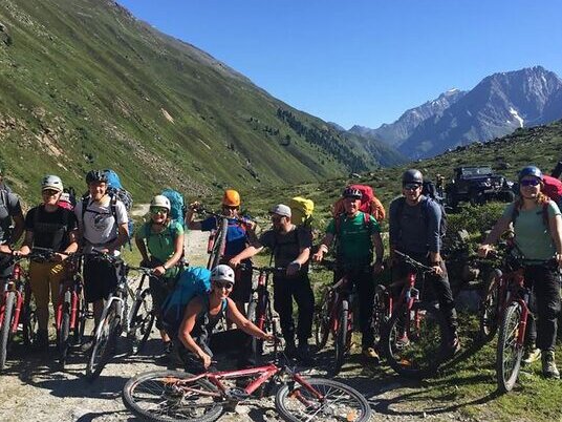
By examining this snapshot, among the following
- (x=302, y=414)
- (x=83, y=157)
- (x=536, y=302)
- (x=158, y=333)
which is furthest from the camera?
(x=83, y=157)

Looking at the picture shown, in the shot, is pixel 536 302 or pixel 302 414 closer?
pixel 302 414

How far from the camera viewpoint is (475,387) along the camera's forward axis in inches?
302

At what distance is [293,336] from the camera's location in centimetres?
911

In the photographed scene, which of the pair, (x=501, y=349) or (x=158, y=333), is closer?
(x=501, y=349)

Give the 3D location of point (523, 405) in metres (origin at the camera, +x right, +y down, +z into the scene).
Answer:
(3.23, 2.59, 7.13)

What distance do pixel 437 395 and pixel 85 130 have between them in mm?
75814

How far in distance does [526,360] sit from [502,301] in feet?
3.04

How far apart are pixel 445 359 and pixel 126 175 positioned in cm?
7453

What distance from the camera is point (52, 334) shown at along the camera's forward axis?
9.66 meters

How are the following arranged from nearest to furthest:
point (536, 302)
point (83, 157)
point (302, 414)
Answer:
point (302, 414), point (536, 302), point (83, 157)

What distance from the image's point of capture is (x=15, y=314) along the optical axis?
26.1 ft

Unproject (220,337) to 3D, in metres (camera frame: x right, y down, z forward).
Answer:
(-0.90, 1.88, 7.75)

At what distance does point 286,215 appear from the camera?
27.8ft

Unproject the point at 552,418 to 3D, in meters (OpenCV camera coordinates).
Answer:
(3.46, 2.65, 6.85)

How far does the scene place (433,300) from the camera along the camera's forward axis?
8.62 meters

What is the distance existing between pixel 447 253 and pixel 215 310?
6.71 m

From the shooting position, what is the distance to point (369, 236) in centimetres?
866

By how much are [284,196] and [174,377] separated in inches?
1857

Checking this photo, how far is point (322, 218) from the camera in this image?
28621 mm

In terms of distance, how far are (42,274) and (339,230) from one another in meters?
4.93

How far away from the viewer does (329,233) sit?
879cm

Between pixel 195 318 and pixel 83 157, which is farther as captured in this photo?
pixel 83 157
